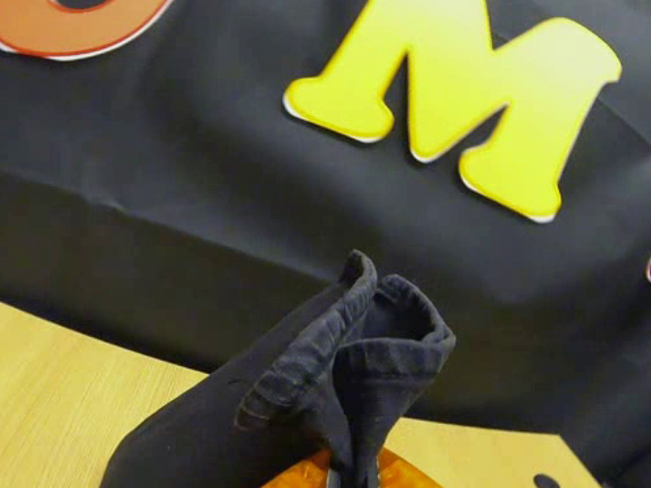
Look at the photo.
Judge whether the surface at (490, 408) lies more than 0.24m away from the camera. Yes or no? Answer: Yes
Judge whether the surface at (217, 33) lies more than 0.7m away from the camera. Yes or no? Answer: No
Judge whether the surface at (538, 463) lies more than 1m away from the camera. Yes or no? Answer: No
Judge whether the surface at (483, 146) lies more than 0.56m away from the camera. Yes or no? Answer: No
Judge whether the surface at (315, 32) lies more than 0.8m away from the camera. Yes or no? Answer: No
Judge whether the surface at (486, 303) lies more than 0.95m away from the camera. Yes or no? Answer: No
